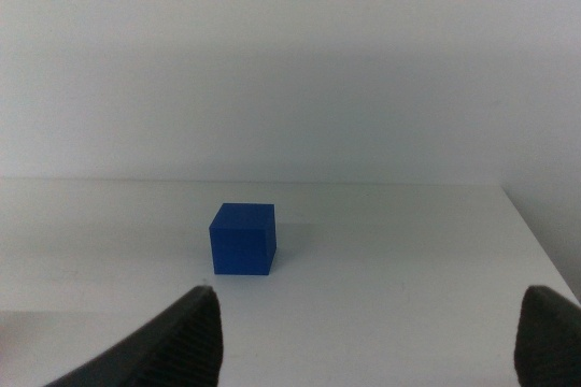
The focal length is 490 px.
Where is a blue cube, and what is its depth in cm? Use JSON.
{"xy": [244, 239], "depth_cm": 43.7}
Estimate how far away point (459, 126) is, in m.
0.622
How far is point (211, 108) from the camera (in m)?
0.615
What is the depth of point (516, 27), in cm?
57.1
